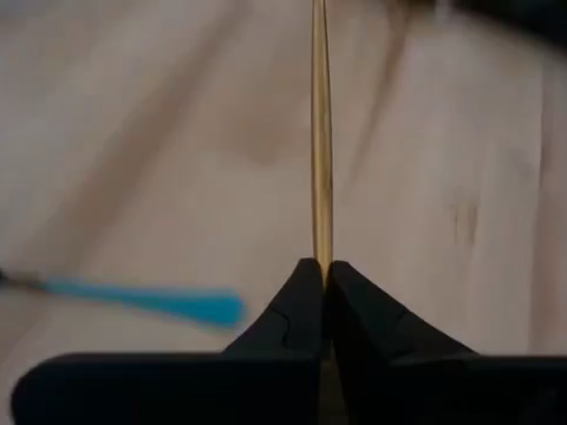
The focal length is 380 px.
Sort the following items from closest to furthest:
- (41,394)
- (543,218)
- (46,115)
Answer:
1. (41,394)
2. (46,115)
3. (543,218)

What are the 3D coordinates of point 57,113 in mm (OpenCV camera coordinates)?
(-139, -61, 237)

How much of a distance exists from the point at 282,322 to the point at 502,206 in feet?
0.81

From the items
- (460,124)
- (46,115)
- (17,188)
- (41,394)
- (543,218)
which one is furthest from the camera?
(460,124)

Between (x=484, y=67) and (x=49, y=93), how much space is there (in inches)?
13.49

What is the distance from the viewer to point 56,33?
269mm

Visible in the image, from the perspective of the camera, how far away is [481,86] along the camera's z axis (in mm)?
319

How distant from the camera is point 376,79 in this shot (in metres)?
0.30

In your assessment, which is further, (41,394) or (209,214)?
(209,214)

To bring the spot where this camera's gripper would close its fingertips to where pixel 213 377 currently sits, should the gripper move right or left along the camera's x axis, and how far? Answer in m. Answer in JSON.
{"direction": "left", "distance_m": 0.020}

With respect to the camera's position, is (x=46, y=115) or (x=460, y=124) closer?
(x=46, y=115)

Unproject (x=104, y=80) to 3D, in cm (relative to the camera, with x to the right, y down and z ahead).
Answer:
(-11.8, -8.7, 25.6)

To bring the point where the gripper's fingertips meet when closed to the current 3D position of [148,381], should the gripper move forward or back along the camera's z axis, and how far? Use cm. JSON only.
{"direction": "back", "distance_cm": 7.5}

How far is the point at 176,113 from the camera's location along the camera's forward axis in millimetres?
252

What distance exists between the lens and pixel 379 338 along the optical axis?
0.207 feet

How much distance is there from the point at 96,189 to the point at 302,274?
167 millimetres

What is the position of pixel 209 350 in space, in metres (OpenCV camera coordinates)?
(-0.036, 0.067, 0.186)

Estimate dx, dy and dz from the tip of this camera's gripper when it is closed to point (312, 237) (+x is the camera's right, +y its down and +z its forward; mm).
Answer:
(4, -5, 116)

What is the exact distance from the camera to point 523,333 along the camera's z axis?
0.710 ft

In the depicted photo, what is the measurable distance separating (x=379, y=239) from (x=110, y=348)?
156mm

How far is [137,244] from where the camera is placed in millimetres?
206

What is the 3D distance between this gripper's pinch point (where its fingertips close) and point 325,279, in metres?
0.02

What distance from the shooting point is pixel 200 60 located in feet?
0.92

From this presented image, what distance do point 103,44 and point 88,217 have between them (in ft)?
0.46

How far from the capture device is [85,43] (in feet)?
0.89

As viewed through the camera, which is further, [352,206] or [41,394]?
[352,206]

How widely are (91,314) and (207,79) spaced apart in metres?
0.17
